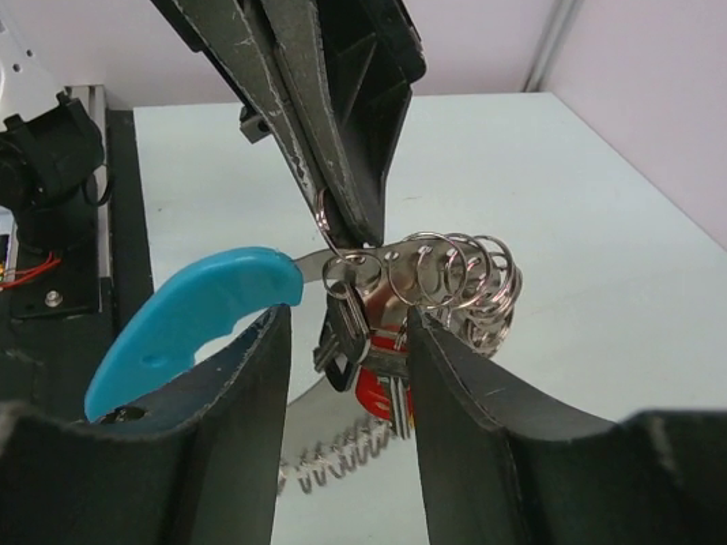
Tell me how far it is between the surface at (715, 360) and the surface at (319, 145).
About 56.8 cm.
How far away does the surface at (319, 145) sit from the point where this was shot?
The depth is 14.5 cm.
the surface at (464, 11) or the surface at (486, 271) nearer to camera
Should be the surface at (486, 271).
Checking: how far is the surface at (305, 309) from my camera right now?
51.0 cm or so.
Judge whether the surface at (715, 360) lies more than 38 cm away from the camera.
Yes.
